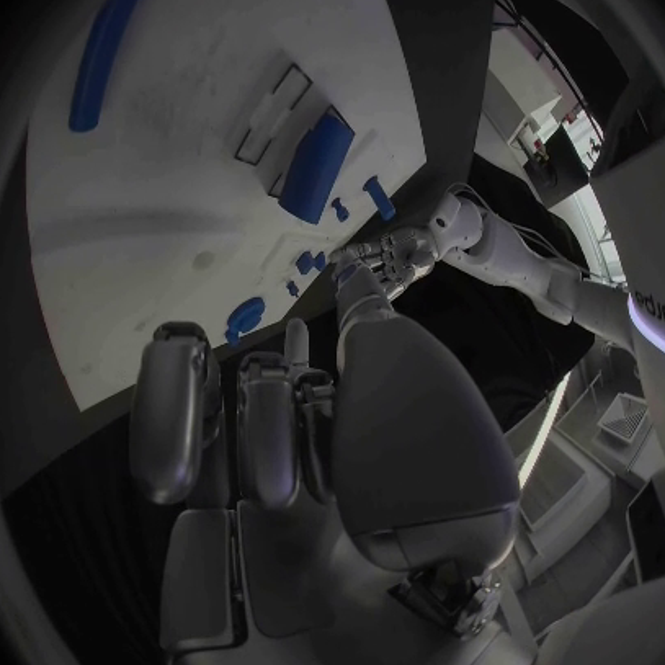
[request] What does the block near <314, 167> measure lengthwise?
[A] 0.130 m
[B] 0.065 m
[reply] B
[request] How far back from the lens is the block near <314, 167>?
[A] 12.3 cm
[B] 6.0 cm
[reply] A
